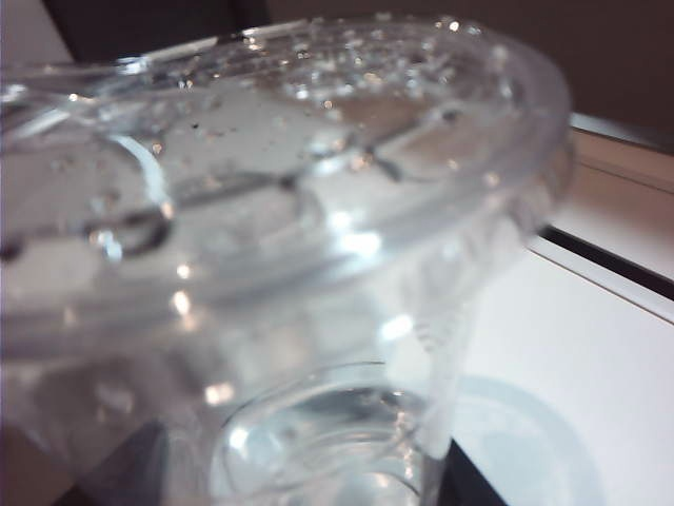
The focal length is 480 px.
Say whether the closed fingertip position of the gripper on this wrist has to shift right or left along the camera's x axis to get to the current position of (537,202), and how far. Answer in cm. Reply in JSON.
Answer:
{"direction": "right", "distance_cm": 15.0}

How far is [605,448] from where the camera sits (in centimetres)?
20.0

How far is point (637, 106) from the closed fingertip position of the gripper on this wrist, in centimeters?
38.5

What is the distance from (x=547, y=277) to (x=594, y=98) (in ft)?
0.636

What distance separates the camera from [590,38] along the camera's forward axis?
1.199ft

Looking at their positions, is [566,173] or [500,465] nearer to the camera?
[500,465]

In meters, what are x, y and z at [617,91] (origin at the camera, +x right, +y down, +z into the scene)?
(0.211, -0.123, 0.370)

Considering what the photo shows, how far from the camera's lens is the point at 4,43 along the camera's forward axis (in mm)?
2131

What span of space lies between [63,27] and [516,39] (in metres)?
2.590

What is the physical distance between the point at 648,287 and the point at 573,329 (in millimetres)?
54

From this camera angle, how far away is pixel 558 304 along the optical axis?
26.9 centimetres

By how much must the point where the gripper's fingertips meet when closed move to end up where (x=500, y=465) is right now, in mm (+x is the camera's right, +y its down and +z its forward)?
(75, 53, 107)

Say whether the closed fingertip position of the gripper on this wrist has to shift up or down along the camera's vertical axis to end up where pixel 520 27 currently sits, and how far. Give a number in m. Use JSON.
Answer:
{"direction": "up", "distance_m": 0.231}

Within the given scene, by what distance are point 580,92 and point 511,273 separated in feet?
0.660

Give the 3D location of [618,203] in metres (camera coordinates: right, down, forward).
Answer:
(0.190, -0.033, 0.331)

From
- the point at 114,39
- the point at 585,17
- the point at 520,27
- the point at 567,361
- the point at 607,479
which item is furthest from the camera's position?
the point at 114,39

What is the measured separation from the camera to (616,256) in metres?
0.291

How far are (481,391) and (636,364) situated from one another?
7.4 cm

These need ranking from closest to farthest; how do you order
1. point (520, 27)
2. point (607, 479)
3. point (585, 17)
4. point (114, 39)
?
point (607, 479), point (585, 17), point (520, 27), point (114, 39)

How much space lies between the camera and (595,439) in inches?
8.03

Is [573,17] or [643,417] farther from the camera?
[573,17]

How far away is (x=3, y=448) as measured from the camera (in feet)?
0.793

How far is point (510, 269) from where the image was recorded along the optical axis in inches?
11.79

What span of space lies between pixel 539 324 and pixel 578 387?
42 mm

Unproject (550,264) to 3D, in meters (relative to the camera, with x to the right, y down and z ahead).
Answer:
(0.127, 0.008, 0.296)

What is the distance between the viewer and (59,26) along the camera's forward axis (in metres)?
2.309

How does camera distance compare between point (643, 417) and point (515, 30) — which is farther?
point (515, 30)
